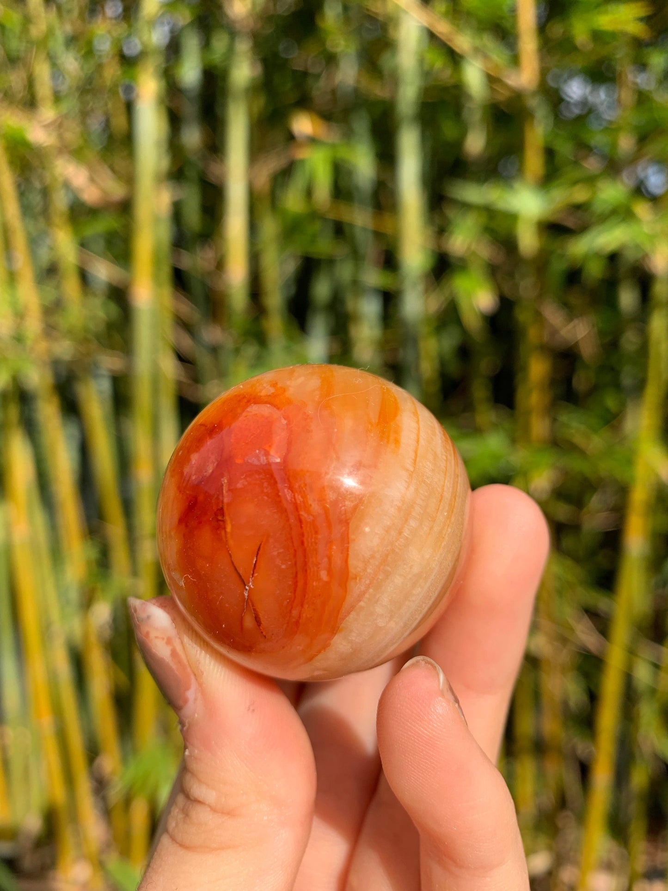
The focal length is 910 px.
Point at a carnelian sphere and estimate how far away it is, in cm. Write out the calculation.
Position in the image: (313, 520)
Edges: (232, 657), (393, 387)
Apparent size = sqrt((393 - 232)^2 + (657 - 387)^2) = 314 px
True size ≈ 5.0 cm
Distance = focal length * true size / apparent size = 910 * 5.0 / 314 = 14.5 cm
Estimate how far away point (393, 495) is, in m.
0.144
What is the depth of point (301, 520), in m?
0.142
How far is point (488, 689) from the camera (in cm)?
18.1
